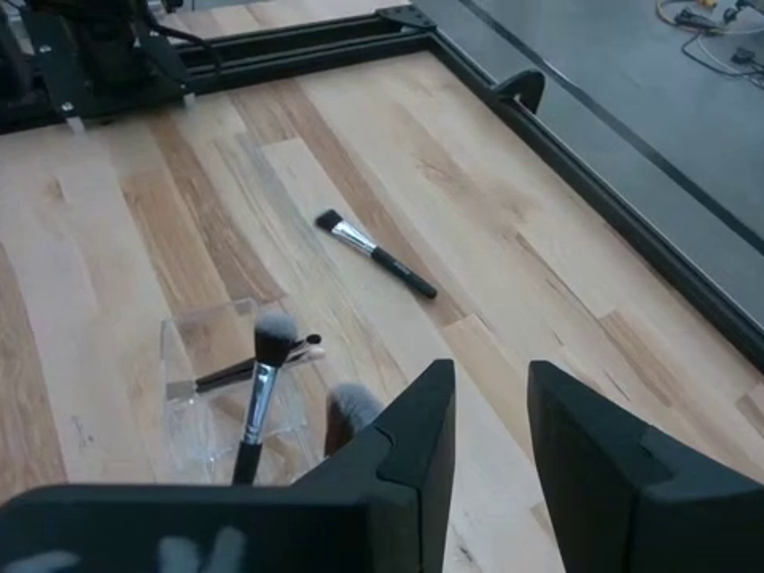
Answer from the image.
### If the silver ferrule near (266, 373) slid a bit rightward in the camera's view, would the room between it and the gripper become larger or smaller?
smaller

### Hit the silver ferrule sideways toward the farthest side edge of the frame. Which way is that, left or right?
right

